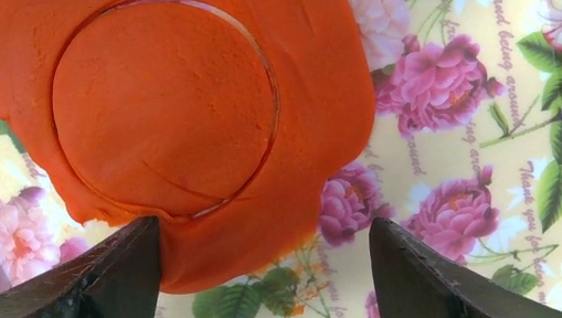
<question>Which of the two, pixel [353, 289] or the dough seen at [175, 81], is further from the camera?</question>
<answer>pixel [353, 289]</answer>
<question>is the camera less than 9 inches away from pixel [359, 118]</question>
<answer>yes</answer>
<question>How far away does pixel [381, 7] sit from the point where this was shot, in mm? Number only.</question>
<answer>142</answer>
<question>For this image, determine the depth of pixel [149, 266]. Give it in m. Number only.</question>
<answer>0.130</answer>
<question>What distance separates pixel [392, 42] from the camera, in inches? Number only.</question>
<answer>5.7</answer>
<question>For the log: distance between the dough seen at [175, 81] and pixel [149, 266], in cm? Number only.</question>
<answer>5.2</answer>
